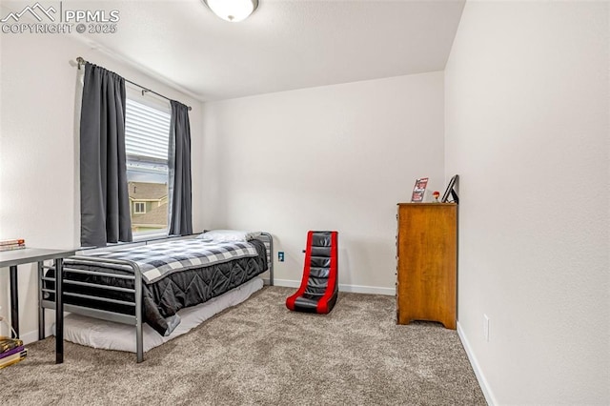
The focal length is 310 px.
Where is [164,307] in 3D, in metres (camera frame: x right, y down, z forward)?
(-1.03, 0.76, 2.28)

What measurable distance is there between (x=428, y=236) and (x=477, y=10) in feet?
5.55

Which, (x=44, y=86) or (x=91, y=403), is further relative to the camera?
(x=44, y=86)

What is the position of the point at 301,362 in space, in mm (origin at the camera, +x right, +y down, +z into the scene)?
(-23, 1082, 2115)

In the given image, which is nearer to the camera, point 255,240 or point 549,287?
point 549,287

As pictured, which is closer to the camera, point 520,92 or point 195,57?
point 520,92

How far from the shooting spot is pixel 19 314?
2.40 meters

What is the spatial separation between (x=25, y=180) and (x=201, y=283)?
157 centimetres

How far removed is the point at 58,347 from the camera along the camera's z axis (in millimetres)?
2082

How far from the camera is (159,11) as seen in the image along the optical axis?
7.87ft

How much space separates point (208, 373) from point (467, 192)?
217 centimetres

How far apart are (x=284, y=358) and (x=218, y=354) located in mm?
479

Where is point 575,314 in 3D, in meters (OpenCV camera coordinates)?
(0.75, 0.31, 0.87)

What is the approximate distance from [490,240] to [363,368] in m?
1.13

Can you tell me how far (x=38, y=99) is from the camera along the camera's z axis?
8.24 ft

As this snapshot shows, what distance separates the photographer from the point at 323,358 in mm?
2166

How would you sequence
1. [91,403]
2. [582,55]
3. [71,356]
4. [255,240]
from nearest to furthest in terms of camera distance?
[582,55]
[91,403]
[71,356]
[255,240]

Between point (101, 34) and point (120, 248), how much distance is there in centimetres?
199

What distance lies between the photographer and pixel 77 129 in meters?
2.79

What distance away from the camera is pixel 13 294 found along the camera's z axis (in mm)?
2299

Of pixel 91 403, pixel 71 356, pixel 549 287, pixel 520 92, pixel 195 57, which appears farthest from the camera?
pixel 195 57

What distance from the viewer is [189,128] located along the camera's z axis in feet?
13.8

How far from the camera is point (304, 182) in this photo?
4.05 meters
